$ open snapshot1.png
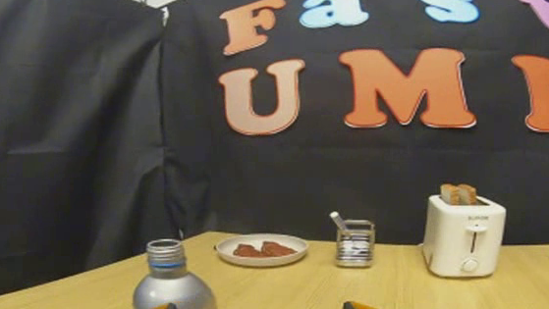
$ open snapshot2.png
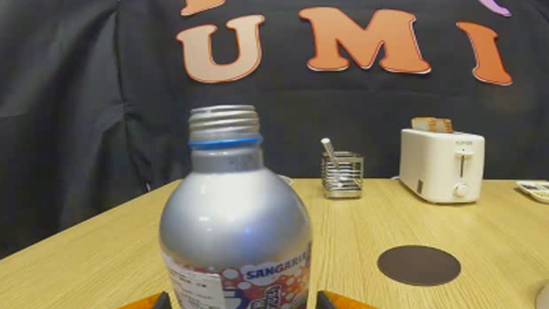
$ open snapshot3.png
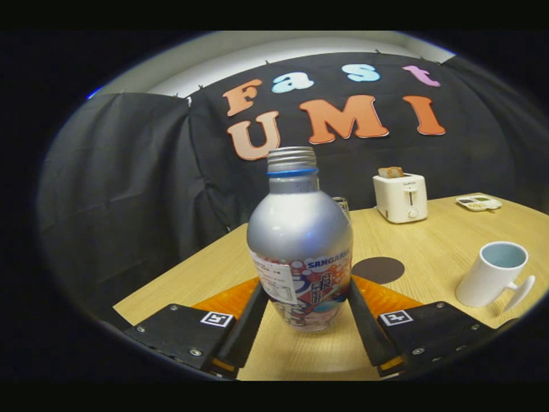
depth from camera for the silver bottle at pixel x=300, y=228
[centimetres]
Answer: The range from the camera to the silver bottle at pixel x=300, y=228 is 8.8 cm.
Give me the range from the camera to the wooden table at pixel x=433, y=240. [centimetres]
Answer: In this image, the depth of the wooden table at pixel x=433, y=240 is roughly 30.8 cm.
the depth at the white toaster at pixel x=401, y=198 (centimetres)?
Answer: Measured from the camera, the white toaster at pixel x=401, y=198 is 44.3 cm away.
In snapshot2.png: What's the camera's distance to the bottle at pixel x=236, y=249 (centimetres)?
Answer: The bottle at pixel x=236, y=249 has a depth from the camera of 10.4 cm.
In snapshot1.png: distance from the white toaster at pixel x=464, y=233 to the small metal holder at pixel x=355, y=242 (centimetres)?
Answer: Going straight from the white toaster at pixel x=464, y=233 to the small metal holder at pixel x=355, y=242 covers 22.8 cm.
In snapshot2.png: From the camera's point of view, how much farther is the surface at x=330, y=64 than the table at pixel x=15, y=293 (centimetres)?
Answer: The range offset of the surface at x=330, y=64 beyond the table at pixel x=15, y=293 is 69.0 cm.
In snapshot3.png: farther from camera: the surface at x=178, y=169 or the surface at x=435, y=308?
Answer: Between the surface at x=178, y=169 and the surface at x=435, y=308, the more distant from the lens is the surface at x=178, y=169.
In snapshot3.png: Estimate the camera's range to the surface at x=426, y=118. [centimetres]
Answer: The depth of the surface at x=426, y=118 is 55.9 cm.
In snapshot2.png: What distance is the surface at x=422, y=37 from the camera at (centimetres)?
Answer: The surface at x=422, y=37 lies at roughly 76.6 cm from the camera.
